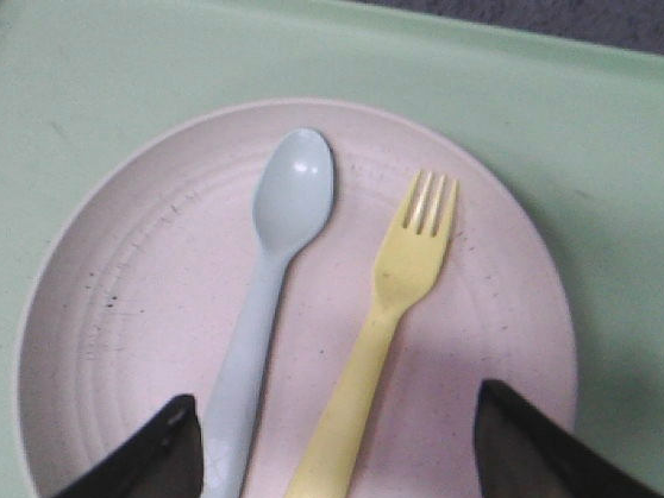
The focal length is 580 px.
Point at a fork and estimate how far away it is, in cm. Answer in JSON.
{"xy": [412, 252], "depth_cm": 23.6}
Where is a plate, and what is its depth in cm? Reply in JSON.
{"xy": [139, 294], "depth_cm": 24.3}
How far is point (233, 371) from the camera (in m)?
0.225
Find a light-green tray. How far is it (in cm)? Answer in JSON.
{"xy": [600, 136], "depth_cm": 24.6}
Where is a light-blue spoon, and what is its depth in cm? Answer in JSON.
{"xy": [295, 189], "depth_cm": 24.4}
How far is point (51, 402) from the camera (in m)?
0.223
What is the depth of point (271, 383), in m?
0.230
